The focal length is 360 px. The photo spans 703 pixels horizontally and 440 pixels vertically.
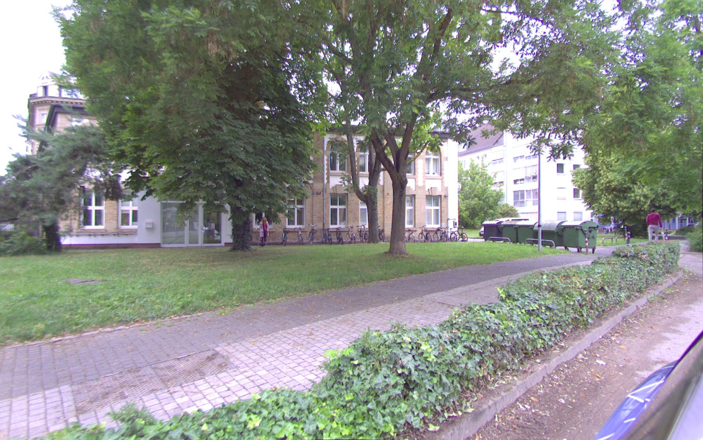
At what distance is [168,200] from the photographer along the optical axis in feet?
32.1

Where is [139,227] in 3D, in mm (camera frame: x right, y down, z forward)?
(-11238, 623, 19729)

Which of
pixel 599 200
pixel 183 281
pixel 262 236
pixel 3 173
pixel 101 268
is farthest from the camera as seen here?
pixel 599 200

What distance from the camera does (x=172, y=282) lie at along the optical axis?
7325 millimetres

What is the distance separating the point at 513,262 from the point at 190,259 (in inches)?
421

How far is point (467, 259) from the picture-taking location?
11.1m

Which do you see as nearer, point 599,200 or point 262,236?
point 262,236

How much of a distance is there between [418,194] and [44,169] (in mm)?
20666

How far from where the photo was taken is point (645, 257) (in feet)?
23.9

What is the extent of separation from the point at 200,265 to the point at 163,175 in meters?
2.65

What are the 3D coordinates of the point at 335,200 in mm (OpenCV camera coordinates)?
(-896, -1155, 28479)

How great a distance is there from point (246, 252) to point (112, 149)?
22.2 feet

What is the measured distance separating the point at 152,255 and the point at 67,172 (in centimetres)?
445

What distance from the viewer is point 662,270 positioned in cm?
829

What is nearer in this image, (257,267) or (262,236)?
(257,267)

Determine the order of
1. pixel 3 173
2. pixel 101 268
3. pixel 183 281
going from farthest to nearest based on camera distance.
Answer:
1. pixel 3 173
2. pixel 101 268
3. pixel 183 281

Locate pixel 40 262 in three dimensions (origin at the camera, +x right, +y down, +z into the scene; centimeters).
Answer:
(-1034, 152, 1229)

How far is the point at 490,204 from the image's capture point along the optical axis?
40.8m

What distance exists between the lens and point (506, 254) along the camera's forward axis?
13270 mm

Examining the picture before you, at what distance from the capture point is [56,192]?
46.9ft

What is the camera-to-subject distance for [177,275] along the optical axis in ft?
28.6

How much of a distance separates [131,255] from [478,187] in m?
35.0

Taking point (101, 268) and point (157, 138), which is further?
point (101, 268)
